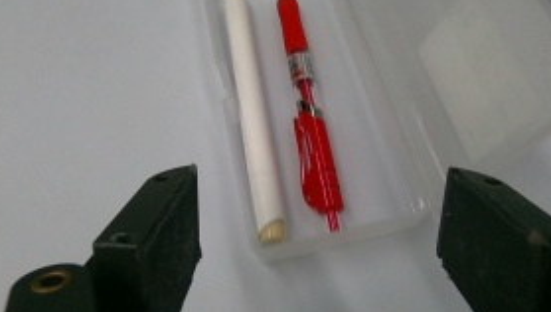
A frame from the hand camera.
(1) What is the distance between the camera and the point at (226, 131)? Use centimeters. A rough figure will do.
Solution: 21 cm
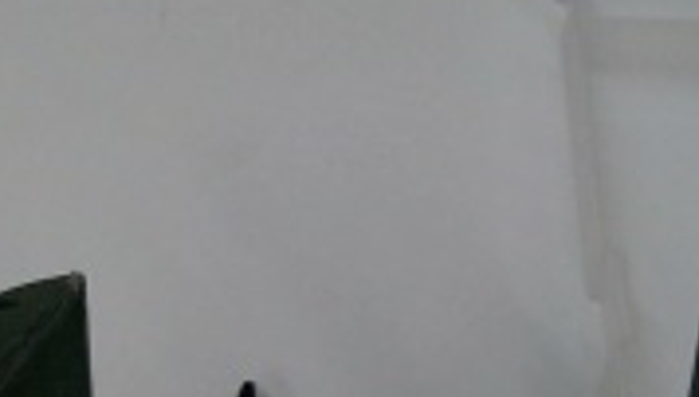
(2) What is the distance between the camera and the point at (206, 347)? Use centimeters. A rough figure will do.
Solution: 19 cm
